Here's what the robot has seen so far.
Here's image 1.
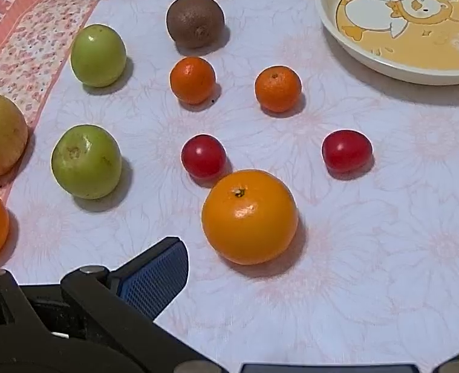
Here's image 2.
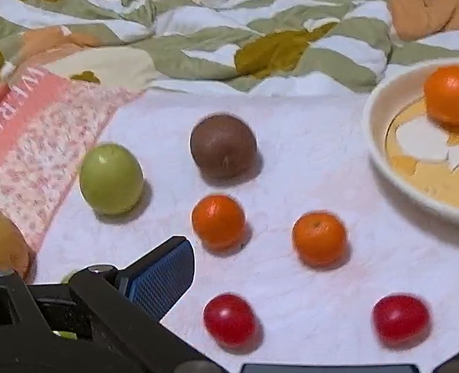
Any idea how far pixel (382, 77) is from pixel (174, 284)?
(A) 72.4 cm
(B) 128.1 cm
(A) 72.4 cm
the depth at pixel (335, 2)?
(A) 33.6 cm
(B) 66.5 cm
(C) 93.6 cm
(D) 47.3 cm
(C) 93.6 cm
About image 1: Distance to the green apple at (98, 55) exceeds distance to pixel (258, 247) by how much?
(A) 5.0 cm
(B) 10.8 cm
(B) 10.8 cm
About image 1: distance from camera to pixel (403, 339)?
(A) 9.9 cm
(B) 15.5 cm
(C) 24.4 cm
(C) 24.4 cm
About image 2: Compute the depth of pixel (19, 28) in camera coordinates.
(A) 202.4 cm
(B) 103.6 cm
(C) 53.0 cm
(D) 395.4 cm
(B) 103.6 cm
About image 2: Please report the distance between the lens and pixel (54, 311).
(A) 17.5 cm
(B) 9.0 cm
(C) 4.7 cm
(B) 9.0 cm
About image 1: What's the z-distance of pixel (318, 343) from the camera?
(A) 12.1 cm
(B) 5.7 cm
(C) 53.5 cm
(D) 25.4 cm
(D) 25.4 cm
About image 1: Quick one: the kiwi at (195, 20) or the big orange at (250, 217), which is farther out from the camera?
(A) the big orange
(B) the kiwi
(B) the kiwi
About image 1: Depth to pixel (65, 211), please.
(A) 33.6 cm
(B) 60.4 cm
(A) 33.6 cm
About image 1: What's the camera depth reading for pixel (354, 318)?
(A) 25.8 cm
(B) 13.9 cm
(A) 25.8 cm
